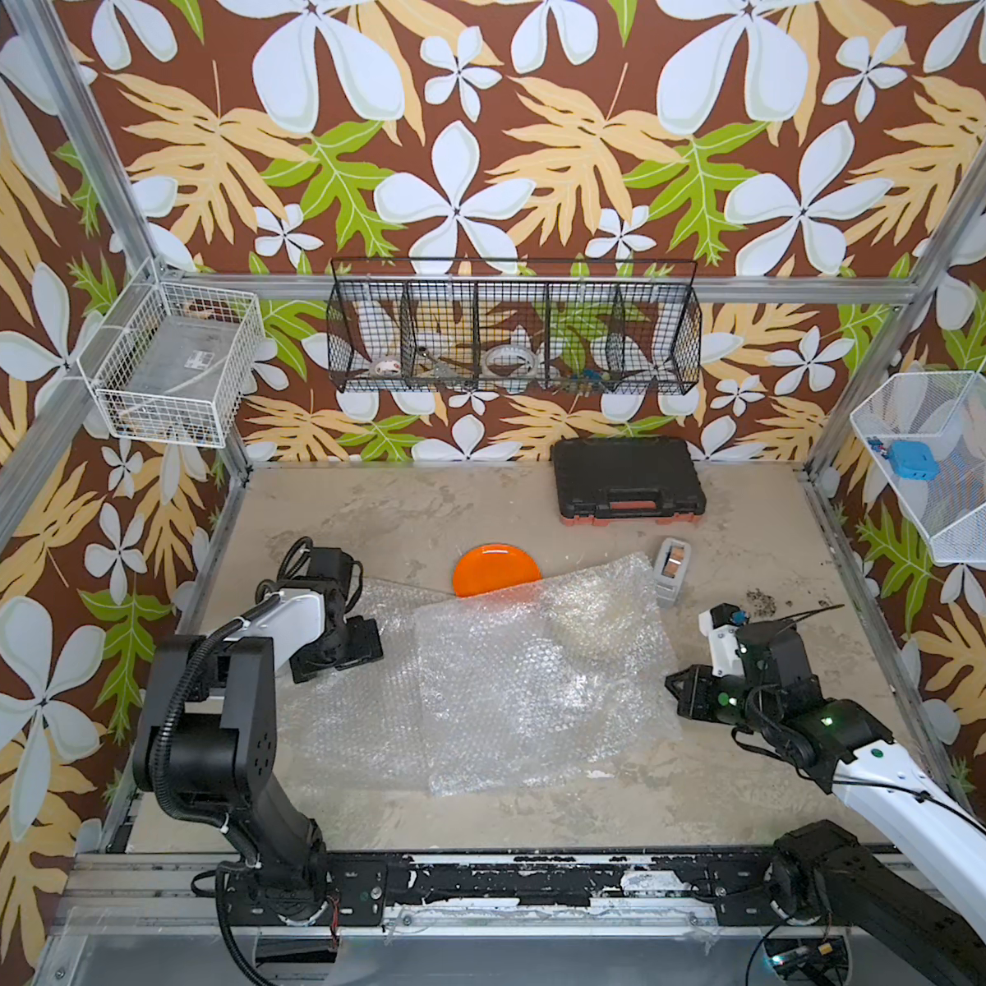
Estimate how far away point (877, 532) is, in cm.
108.3
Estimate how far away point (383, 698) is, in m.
0.90
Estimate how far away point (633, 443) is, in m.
1.20
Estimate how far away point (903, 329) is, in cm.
99.9
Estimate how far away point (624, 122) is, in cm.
78.0
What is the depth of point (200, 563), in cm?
112.9
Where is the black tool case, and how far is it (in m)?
(605, 481), 1.208 m
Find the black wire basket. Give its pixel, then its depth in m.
(407, 326), 0.983 m
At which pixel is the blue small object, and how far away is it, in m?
(916, 459), 0.874 m
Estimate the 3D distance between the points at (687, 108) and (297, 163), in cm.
52.0
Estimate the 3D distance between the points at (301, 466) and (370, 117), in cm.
68.0
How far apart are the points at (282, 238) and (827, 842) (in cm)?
107.0
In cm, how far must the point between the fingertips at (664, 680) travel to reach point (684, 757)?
12.7
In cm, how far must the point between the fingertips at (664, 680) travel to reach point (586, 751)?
14.5
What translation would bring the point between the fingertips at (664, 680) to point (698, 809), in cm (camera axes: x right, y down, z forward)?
4.5, 17.4, -0.9
